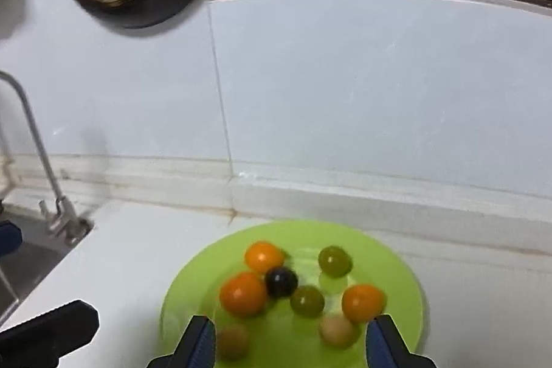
Input: Is the orange at (x=242, y=294)'s width under 20 millimetres? True or false?
Output: False
